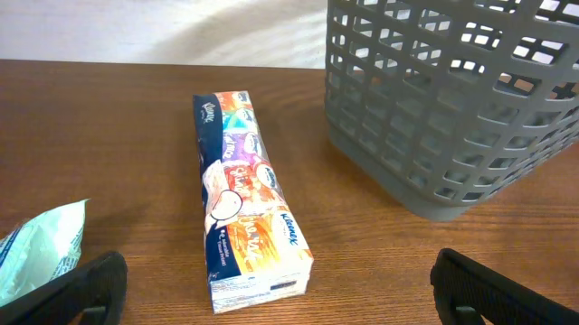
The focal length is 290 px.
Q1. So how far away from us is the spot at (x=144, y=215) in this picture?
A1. About 11.5 inches

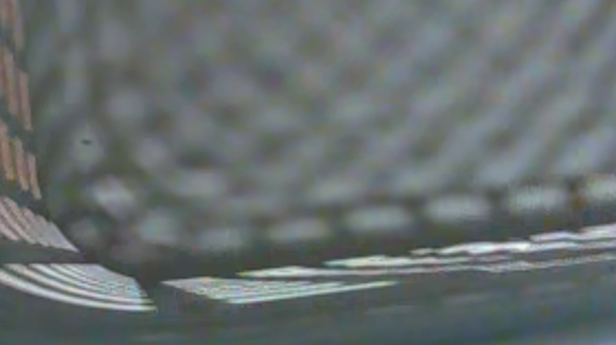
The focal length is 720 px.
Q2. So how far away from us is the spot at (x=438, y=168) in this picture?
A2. About 13.4 inches

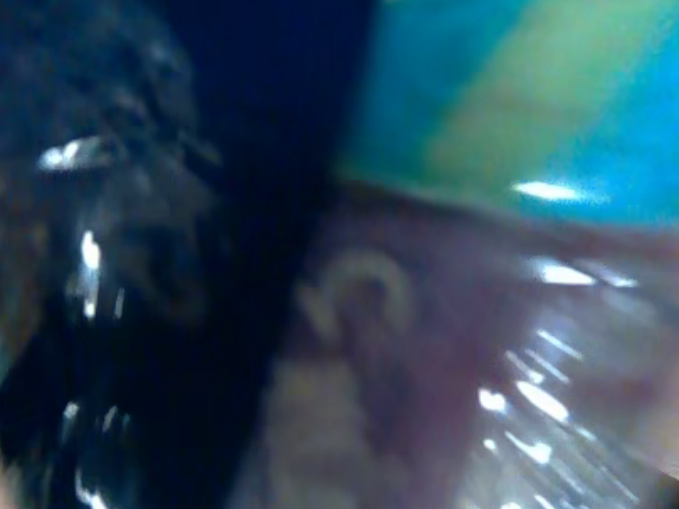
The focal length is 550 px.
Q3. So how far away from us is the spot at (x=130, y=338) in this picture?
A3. About 4.0 inches

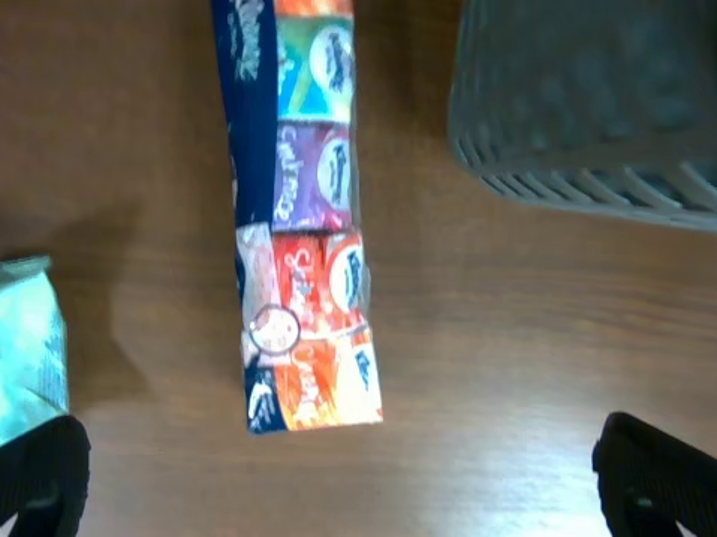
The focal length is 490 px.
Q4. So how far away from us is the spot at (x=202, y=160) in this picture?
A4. About 11.6 inches

